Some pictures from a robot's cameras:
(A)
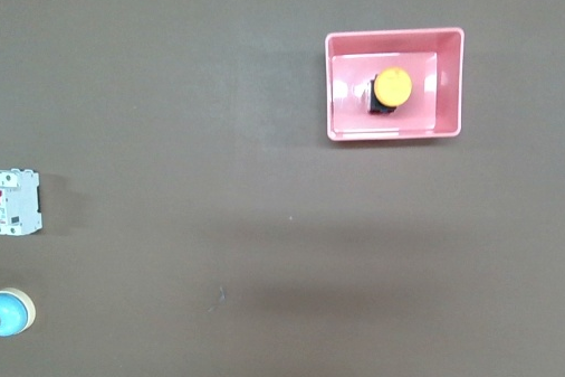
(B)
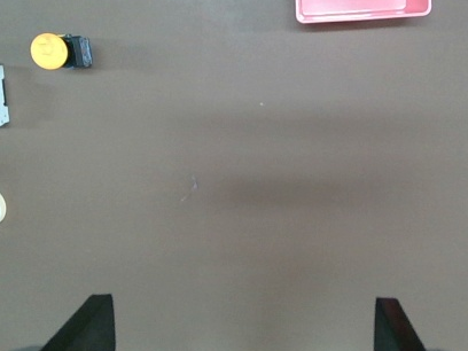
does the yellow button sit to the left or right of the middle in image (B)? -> left
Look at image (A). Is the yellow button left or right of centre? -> right
